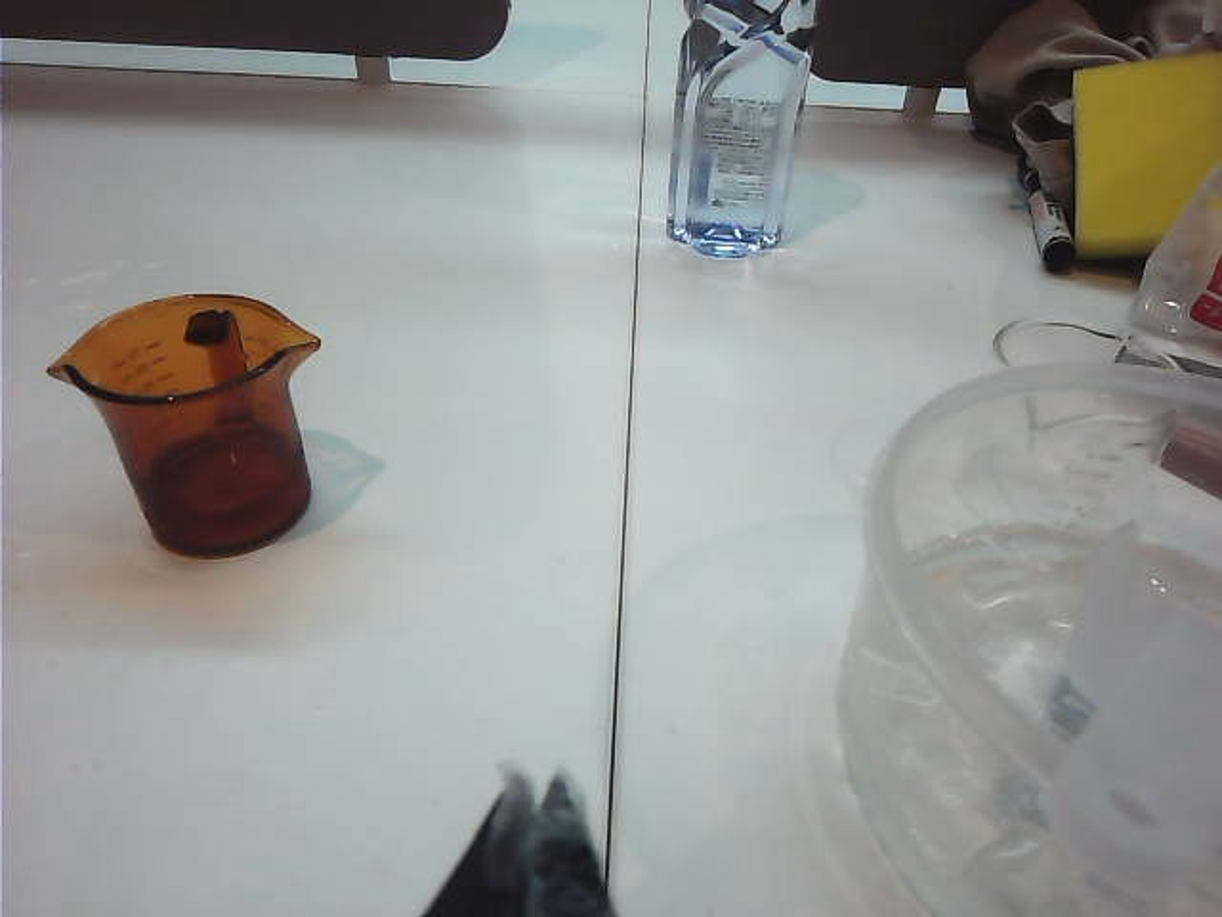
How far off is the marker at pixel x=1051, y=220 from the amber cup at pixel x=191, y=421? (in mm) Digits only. 414
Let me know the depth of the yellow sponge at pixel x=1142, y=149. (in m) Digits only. 0.422
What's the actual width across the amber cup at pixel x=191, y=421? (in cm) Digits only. 6.5
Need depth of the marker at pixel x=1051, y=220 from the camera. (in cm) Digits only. 45.0
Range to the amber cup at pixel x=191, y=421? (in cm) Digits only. 23.8
